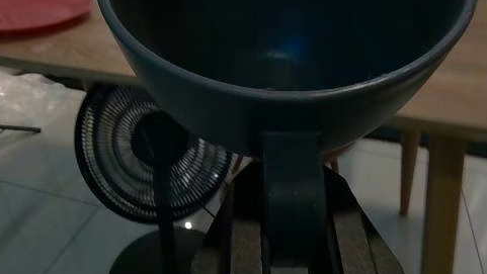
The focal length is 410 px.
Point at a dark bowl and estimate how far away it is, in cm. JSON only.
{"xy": [287, 3], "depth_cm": 15.3}
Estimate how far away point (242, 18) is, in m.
0.155
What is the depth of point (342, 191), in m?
0.084
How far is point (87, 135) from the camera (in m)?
0.788
